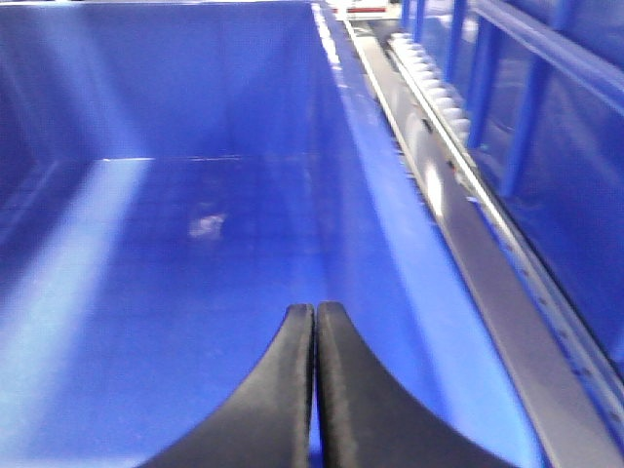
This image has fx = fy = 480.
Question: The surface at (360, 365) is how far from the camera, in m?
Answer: 0.086 m

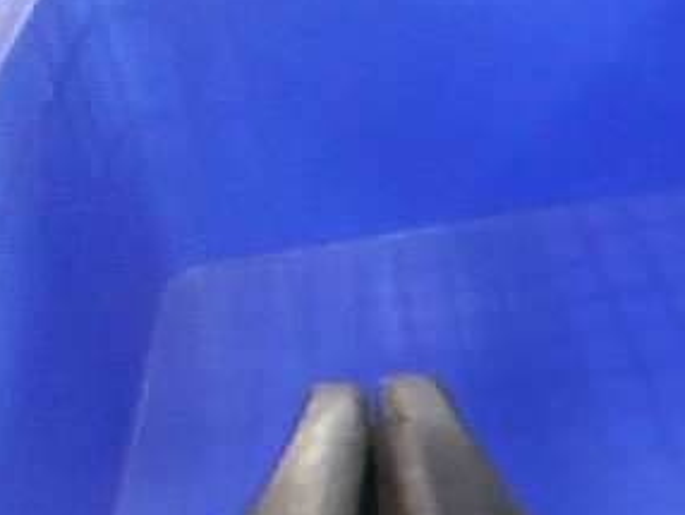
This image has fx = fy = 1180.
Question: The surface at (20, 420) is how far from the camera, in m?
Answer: 0.352 m

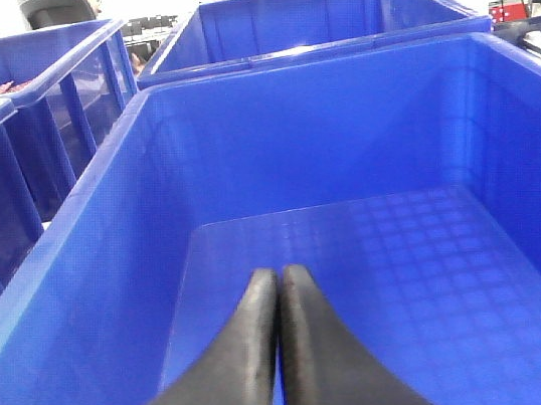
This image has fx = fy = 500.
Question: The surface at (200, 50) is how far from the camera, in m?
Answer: 0.810 m

